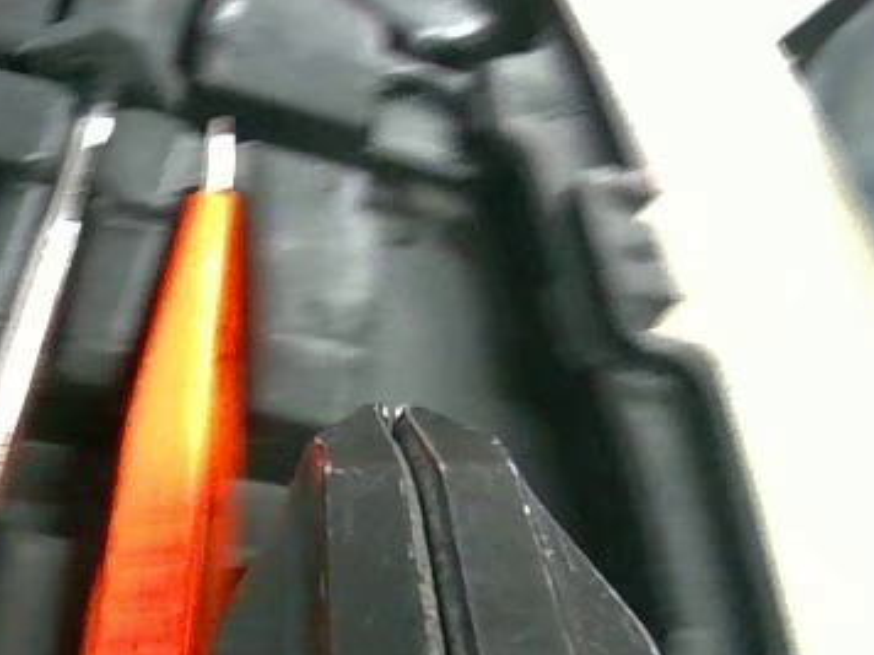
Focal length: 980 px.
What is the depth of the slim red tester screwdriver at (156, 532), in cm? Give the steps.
Actual size ≈ 1.4 cm
Edges: (107, 525), (233, 545)
Apparent size = sqrt((233 - 107)^2 + (545 - 525)^2) = 128 px
Depth = focal length * actual size / apparent size = 980 * 1.4 / 128 = 10.7 cm
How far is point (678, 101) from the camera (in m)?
0.26
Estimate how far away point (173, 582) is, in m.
0.10
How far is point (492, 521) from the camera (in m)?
0.07
